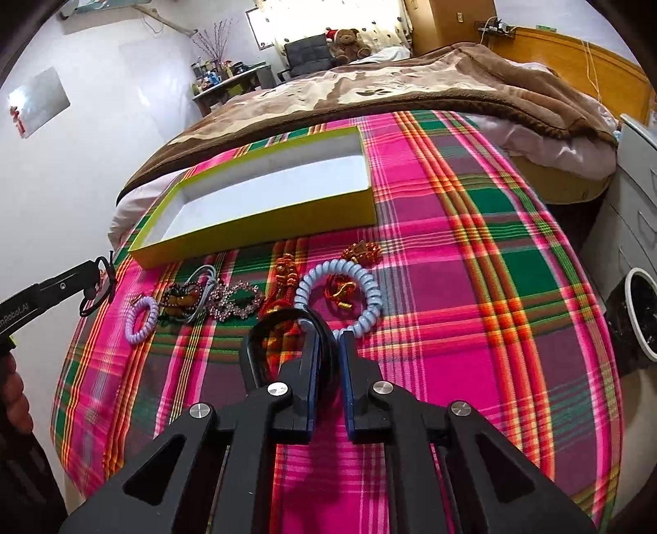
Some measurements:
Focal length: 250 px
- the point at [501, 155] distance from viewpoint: 214 millimetres
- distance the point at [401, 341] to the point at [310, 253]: 98 millimetres
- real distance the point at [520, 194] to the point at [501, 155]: 78 millimetres
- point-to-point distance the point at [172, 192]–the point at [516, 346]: 424 millimetres
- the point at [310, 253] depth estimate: 193 millimetres
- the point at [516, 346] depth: 108 millimetres
